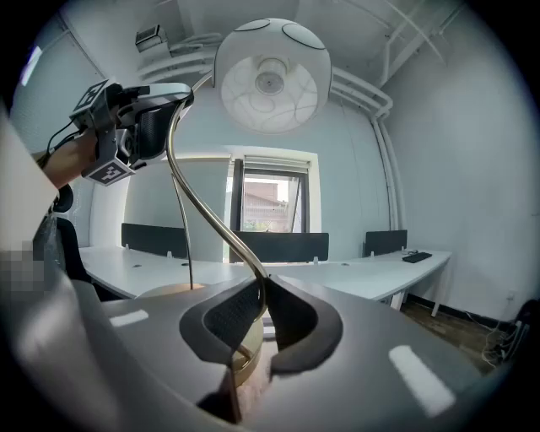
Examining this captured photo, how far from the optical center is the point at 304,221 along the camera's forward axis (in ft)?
4.230

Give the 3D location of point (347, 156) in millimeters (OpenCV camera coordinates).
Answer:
(834, -606, 1157)

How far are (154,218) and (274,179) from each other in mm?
1306

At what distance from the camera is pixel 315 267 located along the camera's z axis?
82.3 centimetres

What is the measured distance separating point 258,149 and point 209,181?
0.526 metres

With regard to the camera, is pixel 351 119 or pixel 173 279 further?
pixel 351 119

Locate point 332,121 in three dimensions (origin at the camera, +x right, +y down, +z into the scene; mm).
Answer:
(745, -1071, 1189)

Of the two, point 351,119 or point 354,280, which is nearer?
point 354,280

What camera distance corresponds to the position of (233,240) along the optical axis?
96mm

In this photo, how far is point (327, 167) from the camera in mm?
1098

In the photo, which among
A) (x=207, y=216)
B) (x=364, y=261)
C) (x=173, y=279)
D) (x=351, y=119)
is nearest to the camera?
(x=207, y=216)

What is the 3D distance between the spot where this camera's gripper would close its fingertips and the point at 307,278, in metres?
0.630

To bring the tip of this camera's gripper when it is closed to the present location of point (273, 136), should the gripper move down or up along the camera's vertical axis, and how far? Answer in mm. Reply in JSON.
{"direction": "up", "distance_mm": 755}

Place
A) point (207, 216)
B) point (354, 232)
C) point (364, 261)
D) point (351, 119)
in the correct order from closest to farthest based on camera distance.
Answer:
point (207, 216)
point (364, 261)
point (354, 232)
point (351, 119)

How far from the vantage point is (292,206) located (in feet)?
4.935

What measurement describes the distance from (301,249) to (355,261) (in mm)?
521

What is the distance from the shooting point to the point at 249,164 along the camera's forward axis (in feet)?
3.890

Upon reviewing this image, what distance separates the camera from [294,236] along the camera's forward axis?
914 mm

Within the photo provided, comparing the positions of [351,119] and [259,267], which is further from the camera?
[351,119]

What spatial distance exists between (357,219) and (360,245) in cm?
26.4

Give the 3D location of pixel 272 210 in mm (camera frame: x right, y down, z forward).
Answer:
(54, -38, 1484)

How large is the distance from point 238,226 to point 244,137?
2.650ft

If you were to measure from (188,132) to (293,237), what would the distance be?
131.6 cm

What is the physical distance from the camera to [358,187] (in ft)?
3.738

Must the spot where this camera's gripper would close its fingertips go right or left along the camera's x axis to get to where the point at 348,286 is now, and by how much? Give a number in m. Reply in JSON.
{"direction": "right", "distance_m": 0.370}

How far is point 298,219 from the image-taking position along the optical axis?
1421 mm

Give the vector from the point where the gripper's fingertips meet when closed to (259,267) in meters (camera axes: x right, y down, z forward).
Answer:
(0.000, -0.009, -0.009)
